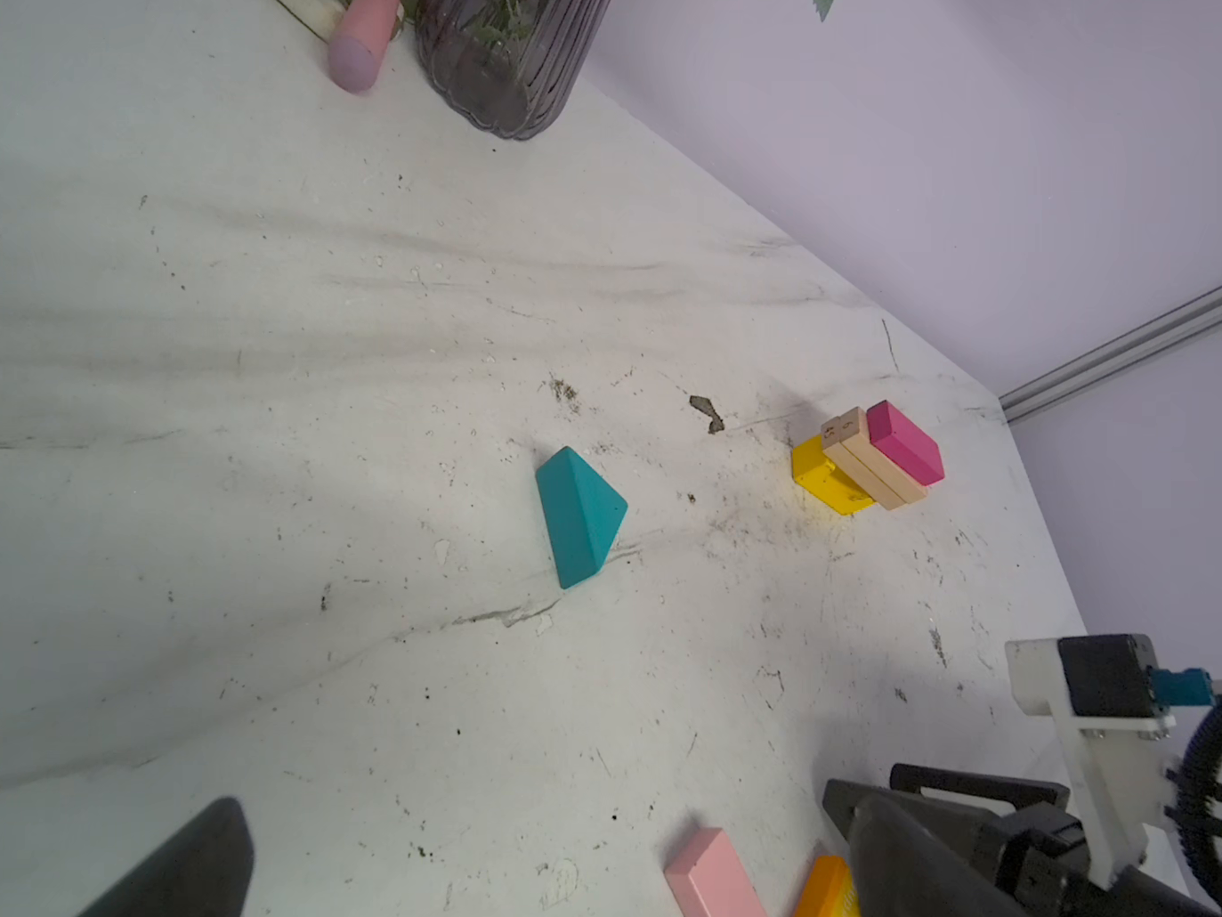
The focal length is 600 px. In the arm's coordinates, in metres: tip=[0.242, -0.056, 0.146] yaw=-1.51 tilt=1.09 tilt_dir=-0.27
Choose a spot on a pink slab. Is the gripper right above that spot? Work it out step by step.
Pink slab: at (724, 911)
Going straight down, the gripper lands at: (325, 858)
Offset right in the image: about 0.160 m
Offset up in the image: about -0.017 m
Image right, in the arm's axes = (cos(yaw), sin(yaw)) = (cos(-1.51), sin(-1.51)) = (0.061, -0.998)
Image up, in the arm's axes = (-sin(yaw), cos(yaw)) = (0.998, 0.061)
Move = offset right * image right + offset up * image up = 0.160 * (0.061, -0.998) + (-0.017) * (0.998, 0.061) = (-0.007, -0.161) m
New position = tip + move = (0.242, -0.056) + (-0.007, -0.161) = (0.235, -0.217) m
Distance to move = sqrt((-0.007)^2 + (-0.161)^2) = 0.161 m
Lined up (within 0.02 m)? 0.161 >= 0.02, so no
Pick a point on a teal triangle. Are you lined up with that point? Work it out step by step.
Teal triangle: at (581, 503)
Going straight down, the gripper lands at: (325, 858)
Offset right in the image: about 0.081 m
Offset up in the image: about 0.131 m
Image right, in the arm's axes = (cos(yaw), sin(yaw)) = (cos(-1.51), sin(-1.51)) = (0.061, -0.998)
Image up, in the arm's axes = (-sin(yaw), cos(yaw)) = (0.998, 0.061)
Move = offset right * image right + offset up * image up = 0.081 * (0.061, -0.998) + 0.131 * (0.998, 0.061) = (0.136, -0.073) m
New position = tip + move = (0.242, -0.056) + (0.136, -0.073) = (0.378, -0.129) m
Distance to move = sqrt(0.136^2 + (-0.073)^2) = 0.154 m
Lined up (within 0.02 m)? 0.154 >= 0.02, so no
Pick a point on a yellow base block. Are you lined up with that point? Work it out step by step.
Yellow base block: at (818, 476)
Going straight down, the gripper lands at: (325, 858)
Offset right in the image: about 0.299 m
Offset up in the image: about 0.223 m
Image right, in the arm's axes = (cos(yaw), sin(yaw)) = (cos(-1.51), sin(-1.51)) = (0.061, -0.998)
Image up, in the arm's axes = (-sin(yaw), cos(yaw)) = (0.998, 0.061)
Move = offset right * image right + offset up * image up = 0.299 * (0.061, -0.998) + 0.223 * (0.998, 0.061) = (0.241, -0.285) m
New position = tip + move = (0.242, -0.056) + (0.241, -0.285) = (0.483, -0.341) m
Distance to move = sqrt(0.241^2 + (-0.285)^2) = 0.373 m
Lined up (within 0.02 m)? 0.373 >= 0.02, so no
